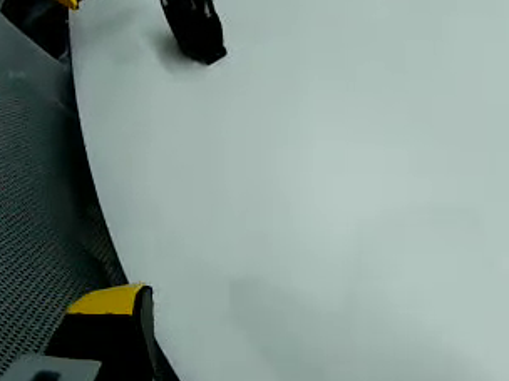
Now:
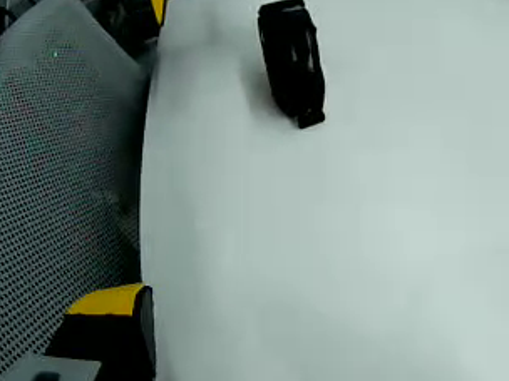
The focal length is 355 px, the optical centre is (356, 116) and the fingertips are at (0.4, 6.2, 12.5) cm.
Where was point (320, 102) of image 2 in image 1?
[220, 39]
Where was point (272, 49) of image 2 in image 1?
[173, 5]
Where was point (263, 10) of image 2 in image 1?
out of view
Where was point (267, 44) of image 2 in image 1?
[167, 4]
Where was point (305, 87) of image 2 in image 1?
[206, 31]
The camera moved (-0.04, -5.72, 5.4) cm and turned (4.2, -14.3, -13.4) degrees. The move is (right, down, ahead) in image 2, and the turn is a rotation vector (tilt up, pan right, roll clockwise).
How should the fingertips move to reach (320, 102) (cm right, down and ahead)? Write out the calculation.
Same point in image 1: (220, 39)
Lens distortion: too large to triangulate
Estimated depth ≈ 30.4 cm
Right of the camera = (x - centre x) × depth / focal length = (320 - 356) × 30.4 / 355 = -3.1 cm
Down from the camera = (y - centre y) × depth / focal length = (102 - 116) × 30.4 / 355 = -1.2 cm
Offset = (right, down, depth) - fingertips = (-3.1, -1.2, 30.4) - (0.4, 6.2, 12.5) = (-3.5, -7.4, 17.9) cm
Is that point where the fingertips would close? no
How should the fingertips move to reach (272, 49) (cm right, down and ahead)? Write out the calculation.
Same point in image 1: (173, 5)
Lens distortion: too large to triangulate
Estimated depth ≈ 29.4 cm
Right of the camera ≈ -7.2 cm
Down from the camera ≈ -5.8 cm
Offset = (right, down, depth) - fingertips = (-7.2, -5.8, 29.4) - (0.4, 6.2, 12.5) = (-7.6, -12.0, 16.9) cm
Is that point where the fingertips would close? no
